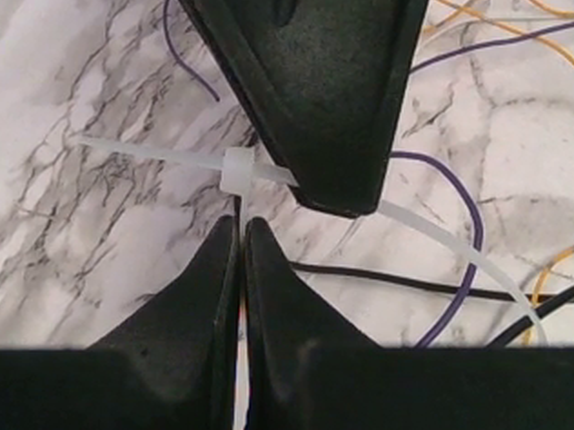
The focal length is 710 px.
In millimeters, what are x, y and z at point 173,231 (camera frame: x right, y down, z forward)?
(-43, 6, 268)

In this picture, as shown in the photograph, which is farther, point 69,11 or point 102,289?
point 69,11

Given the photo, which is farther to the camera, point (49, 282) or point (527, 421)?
point (49, 282)

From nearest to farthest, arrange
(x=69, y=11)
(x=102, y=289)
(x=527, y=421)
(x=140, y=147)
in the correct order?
(x=527, y=421)
(x=102, y=289)
(x=140, y=147)
(x=69, y=11)

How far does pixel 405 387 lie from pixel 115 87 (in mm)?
295

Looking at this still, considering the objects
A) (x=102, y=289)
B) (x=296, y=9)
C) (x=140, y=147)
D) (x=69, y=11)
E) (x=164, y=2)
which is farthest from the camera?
(x=69, y=11)

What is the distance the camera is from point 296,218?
0.259 metres

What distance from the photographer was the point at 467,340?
8.90 inches

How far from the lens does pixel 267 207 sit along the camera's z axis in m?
0.264

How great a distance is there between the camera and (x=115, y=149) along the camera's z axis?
293 millimetres

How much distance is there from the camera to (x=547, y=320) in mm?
223

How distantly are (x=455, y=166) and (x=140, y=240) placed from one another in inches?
4.68

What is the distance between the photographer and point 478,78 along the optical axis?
0.887 ft

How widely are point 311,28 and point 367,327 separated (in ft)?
0.433

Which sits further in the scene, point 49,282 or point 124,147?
point 124,147

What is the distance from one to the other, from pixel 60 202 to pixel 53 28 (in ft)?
0.342

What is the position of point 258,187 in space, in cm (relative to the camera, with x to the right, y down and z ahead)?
(-1.1, -1.1, 26.9)

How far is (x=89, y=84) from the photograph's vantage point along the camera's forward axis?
31.5cm

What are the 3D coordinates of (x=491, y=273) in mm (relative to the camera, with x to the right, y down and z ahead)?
(65, 18, 232)

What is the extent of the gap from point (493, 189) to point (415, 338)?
0.059 m

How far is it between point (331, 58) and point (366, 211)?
0.091 feet

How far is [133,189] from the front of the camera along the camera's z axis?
28.1cm

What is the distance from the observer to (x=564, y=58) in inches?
10.47
